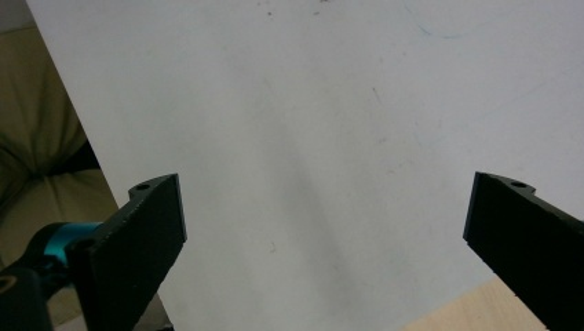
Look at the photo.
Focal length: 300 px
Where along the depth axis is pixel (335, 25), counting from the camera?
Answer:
It's about 263 millimetres away.
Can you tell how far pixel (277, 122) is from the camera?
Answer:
It's roughly 255 millimetres from the lens.
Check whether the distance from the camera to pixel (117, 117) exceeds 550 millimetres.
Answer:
nope
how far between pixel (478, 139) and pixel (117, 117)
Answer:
About 310 millimetres apart.
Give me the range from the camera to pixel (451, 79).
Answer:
Its depth is about 262 millimetres.
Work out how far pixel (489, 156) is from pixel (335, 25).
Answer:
~176 millimetres
